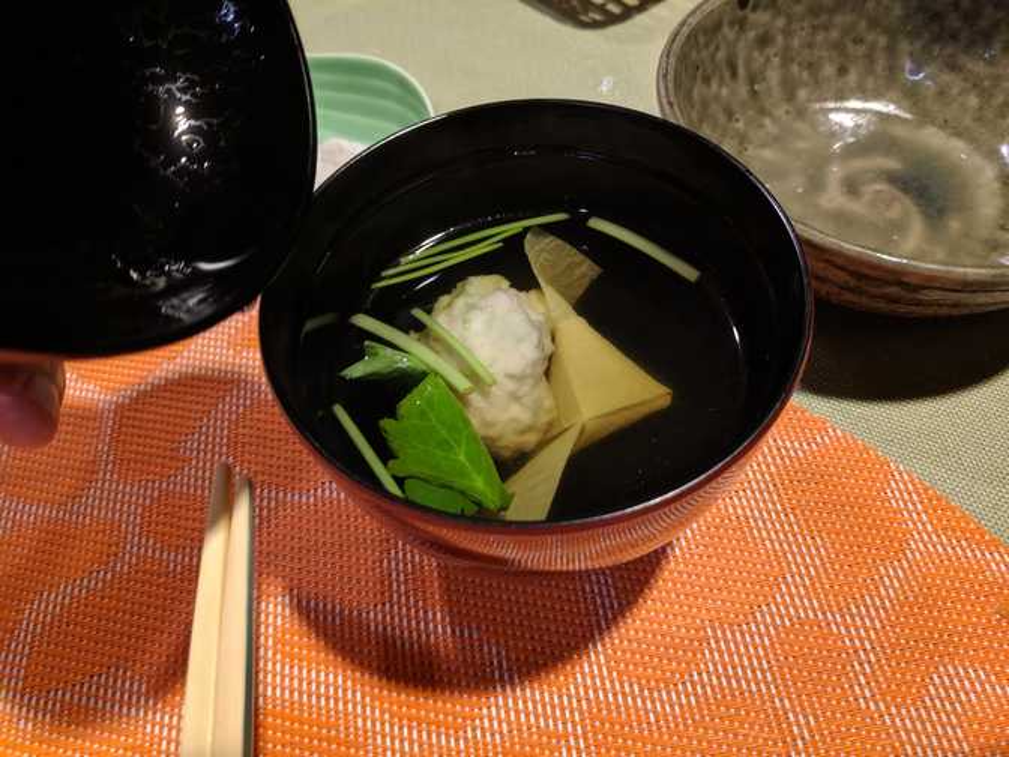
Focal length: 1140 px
What is the maximum extent of the green herb stem at (484,235) in meters? Number only.
0.038
Let me know the depth of the green ceramic plate. Answer in meters. Number only.
0.319
What's the actual width across the green herb stem at (484,235) in meters? Number only.
0.002
